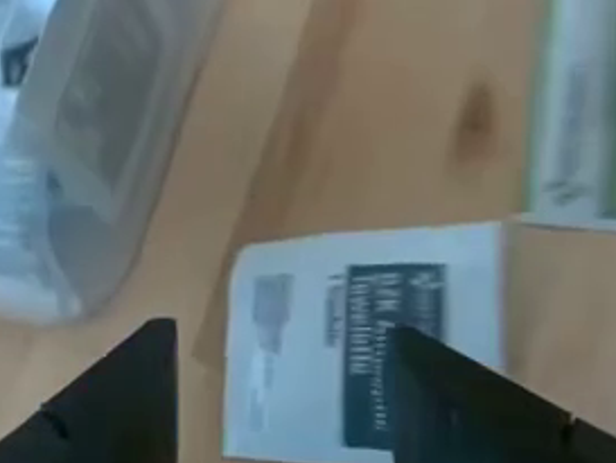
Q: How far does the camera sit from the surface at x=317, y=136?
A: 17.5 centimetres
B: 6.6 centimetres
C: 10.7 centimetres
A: A
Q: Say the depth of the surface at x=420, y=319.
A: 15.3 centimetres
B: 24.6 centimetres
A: A
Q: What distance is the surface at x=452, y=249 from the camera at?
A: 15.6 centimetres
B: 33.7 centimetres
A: A
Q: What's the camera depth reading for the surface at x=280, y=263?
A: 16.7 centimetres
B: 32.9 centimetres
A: A
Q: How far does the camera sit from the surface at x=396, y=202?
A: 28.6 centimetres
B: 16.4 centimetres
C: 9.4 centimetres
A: B
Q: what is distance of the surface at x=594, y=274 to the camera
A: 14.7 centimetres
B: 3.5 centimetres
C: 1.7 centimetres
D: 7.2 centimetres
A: A
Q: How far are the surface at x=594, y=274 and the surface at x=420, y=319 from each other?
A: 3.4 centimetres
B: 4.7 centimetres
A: A
